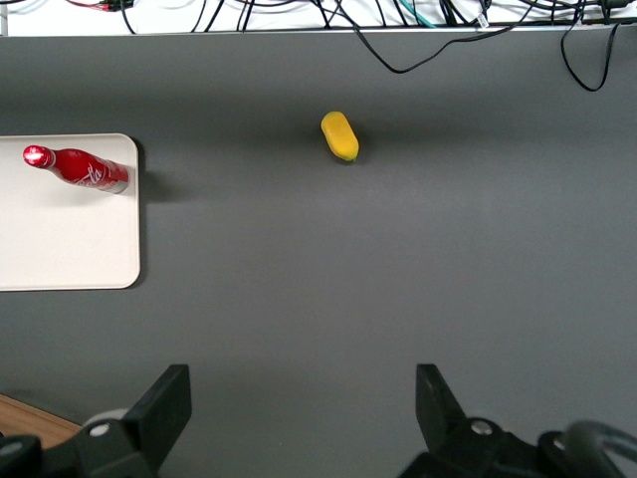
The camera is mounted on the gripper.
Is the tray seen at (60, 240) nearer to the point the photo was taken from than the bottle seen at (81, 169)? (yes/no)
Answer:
no
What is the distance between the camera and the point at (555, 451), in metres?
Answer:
0.089 m
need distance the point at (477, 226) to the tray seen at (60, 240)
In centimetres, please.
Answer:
72.6 cm
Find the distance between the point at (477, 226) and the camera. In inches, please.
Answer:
26.1 in
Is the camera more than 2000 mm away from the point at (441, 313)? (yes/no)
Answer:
no
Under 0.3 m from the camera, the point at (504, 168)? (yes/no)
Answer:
no
